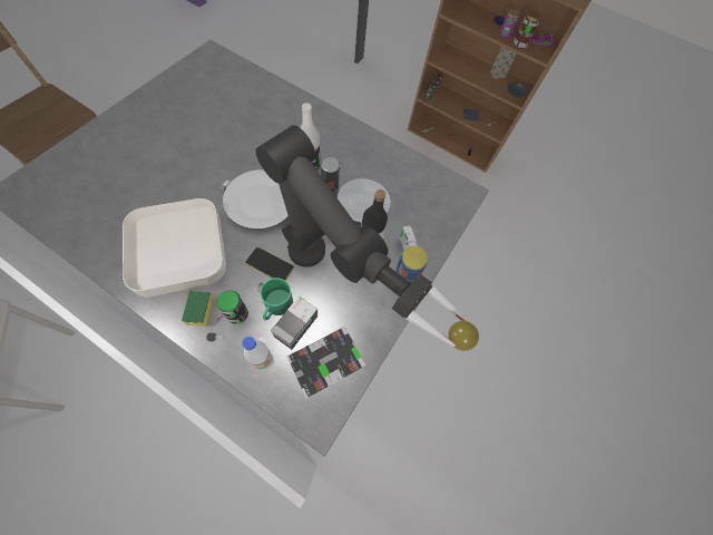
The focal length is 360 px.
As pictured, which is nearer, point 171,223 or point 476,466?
point 171,223

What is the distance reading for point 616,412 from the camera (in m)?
1.954

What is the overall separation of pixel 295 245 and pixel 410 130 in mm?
2000

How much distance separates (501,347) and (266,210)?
1.549m

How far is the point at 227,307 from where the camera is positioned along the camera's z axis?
3.284ft

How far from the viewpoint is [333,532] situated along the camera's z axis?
1.630 m

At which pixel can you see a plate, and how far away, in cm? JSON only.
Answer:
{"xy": [360, 196], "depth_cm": 134.3}

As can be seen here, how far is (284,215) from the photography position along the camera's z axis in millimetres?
1266

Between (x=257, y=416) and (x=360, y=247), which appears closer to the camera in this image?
(x=360, y=247)

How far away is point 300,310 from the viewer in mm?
1057

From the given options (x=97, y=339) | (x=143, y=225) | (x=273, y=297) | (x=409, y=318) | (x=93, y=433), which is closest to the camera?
(x=409, y=318)

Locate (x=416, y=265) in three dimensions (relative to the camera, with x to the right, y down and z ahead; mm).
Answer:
(186, -5, 1116)

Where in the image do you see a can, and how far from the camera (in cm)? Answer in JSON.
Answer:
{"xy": [330, 172], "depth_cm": 123.8}

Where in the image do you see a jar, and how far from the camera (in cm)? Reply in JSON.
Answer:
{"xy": [412, 263], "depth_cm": 111.8}

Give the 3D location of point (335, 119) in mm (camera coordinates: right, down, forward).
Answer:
(-87, -622, 1509)

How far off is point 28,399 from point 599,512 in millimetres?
2859

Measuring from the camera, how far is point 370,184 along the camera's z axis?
1.359 m

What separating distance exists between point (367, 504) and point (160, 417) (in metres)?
1.090

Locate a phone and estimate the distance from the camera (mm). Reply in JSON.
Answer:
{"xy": [269, 264], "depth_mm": 1190}

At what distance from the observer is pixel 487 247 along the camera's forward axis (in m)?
2.347

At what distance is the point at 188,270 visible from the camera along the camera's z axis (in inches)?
45.91
